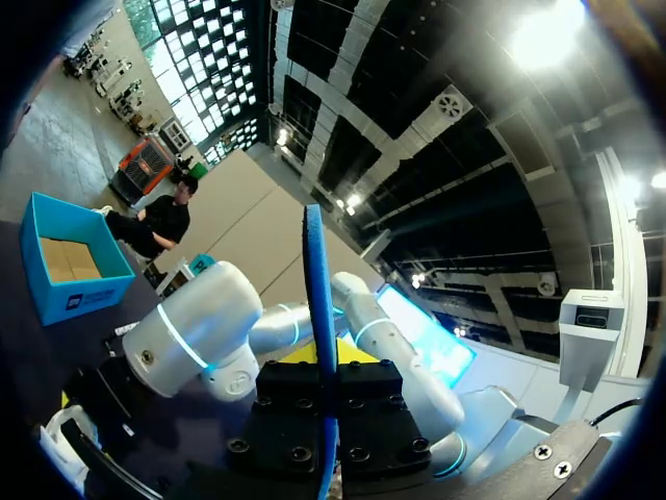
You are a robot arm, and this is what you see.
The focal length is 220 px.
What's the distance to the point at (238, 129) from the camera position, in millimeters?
6574
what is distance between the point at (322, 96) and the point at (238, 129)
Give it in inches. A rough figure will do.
145
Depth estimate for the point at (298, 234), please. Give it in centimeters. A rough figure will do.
226
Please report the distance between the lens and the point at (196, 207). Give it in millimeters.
2126
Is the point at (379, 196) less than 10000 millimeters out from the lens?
Yes.
